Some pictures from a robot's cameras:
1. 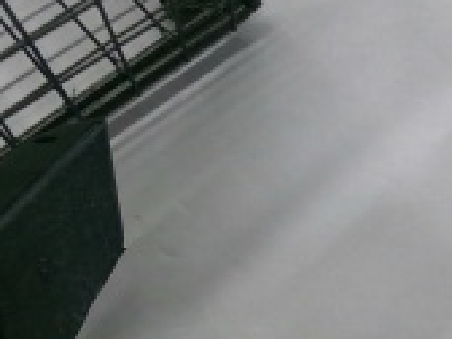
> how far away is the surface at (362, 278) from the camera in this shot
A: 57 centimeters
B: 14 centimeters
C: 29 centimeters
B
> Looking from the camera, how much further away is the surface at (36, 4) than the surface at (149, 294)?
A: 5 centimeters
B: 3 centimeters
A
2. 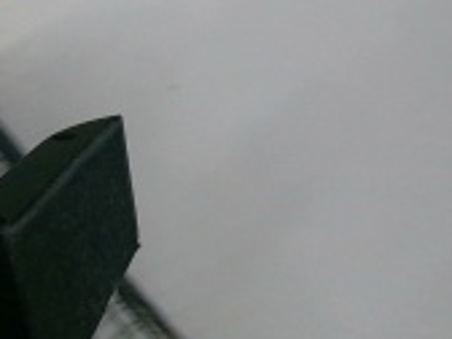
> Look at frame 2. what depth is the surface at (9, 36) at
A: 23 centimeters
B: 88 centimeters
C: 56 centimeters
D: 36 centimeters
D
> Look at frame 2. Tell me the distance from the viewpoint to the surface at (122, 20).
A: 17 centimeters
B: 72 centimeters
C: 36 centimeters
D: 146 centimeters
C
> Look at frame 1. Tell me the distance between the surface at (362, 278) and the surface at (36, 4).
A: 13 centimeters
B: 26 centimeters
A
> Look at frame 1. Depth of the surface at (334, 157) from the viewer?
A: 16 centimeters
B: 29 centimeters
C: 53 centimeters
A
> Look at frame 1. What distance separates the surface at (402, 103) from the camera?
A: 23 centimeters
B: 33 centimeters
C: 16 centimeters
C
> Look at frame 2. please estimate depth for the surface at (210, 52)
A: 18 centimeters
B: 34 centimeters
B
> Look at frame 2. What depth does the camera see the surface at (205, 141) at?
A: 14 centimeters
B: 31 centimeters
B
